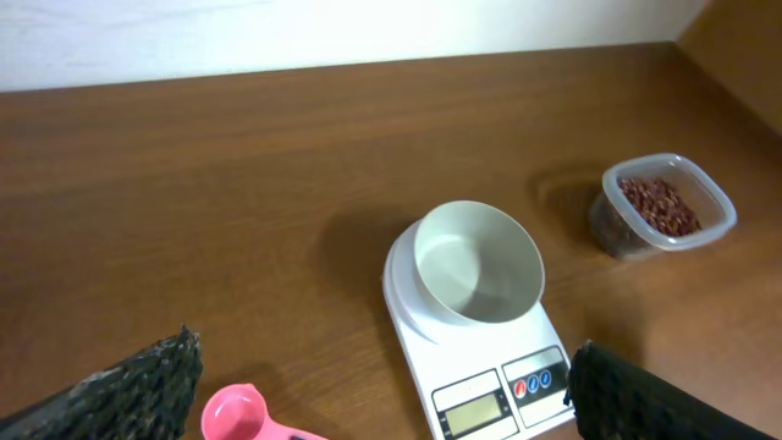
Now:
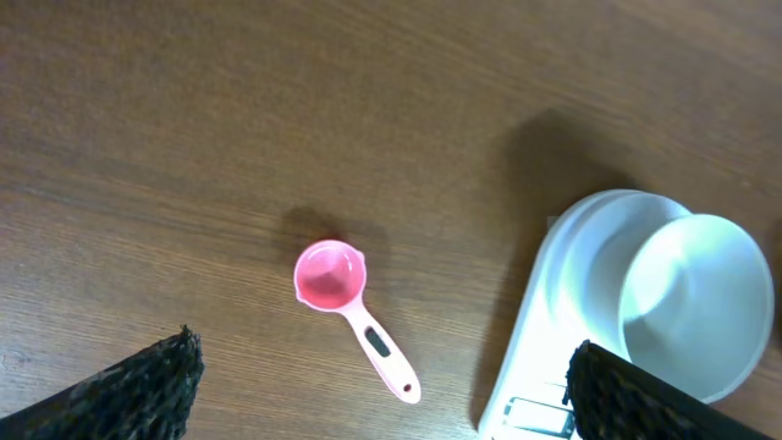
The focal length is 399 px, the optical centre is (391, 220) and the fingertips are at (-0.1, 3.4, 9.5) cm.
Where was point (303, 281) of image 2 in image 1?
out of view
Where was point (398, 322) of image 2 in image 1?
[319, 421]
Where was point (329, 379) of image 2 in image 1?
out of view
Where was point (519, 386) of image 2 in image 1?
[439, 401]
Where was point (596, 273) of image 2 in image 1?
[418, 288]
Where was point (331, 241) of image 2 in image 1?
[221, 391]
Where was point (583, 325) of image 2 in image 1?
[451, 330]
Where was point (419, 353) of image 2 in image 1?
[353, 435]
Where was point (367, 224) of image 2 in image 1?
[250, 366]
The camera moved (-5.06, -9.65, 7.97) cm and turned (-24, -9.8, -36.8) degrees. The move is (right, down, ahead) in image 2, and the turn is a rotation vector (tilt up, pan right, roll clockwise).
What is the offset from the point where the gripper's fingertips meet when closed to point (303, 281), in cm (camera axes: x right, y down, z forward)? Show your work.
Same point in image 1: out of view, so can't triangulate
Depth by eye ≈ 26.1 cm
Right of the camera = (x − centre x) × depth ÷ focal length = (303 − 391) × 26.1 ÷ 399 = -5.8 cm
Down from the camera = (y − centre y) × depth ÷ focal length = (281 − 220) × 26.1 ÷ 399 = 4.0 cm
From the fingertips = (right, down, depth) − fingertips = (-5.8, 4.0, 26.1) − (-0.1, 3.4, 9.5) = (-5.7, 0.6, 16.6) cm
If I closed now, would that point be between the fingertips? no
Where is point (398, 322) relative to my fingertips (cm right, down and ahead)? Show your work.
Same point in image 1: (319, 421)
Lens distortion: small
Corrected for the turn = (319, 421) rotated by (24, 9.8, 36.8) degrees = (343, 194)
Disparity in y = 194 − 322 = -128 px
Pixels from centre = 194 − 220 = -26 px
Depth = (focal length × move down − pixels from centre × move ahead) ÷ disparity = (399 × (-9.65) − (-26) × 7.97) ÷ (-128) = (-3850.35 − (-207.22)) ÷ (-128) = -3643.13 ÷ (-128) = 28.5 cm
Right of the camera = (x − centre x) × depth ÷ focal length = (398 − 391) × 28.5 ÷ 399 = 0.5 cm
Down from the camera = (y − centre y) × depth ÷ focal length = (322 − 220) × 28.5 ÷ 399 = 7.3 cm
From the fingertips = (right, down, depth) − fingertips = (0.5, 7.3, 28.5) − (-0.1, 3.4, 9.5) = (0.6, 3.9, 19.0) cm
If I closed now, would that point be between the fingertips? no
